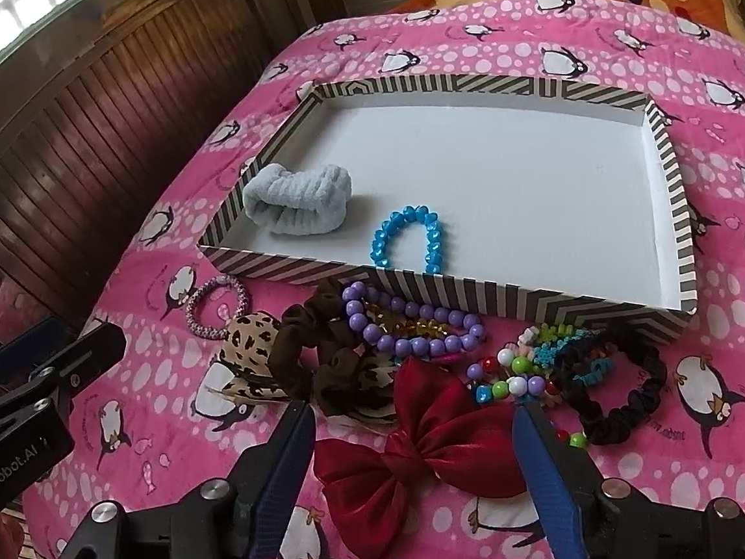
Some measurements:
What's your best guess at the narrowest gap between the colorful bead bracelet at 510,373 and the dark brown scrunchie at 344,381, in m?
0.041

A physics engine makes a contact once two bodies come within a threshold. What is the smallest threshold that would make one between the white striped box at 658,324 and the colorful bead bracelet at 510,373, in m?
0.017

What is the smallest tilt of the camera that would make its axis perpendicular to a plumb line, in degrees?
51

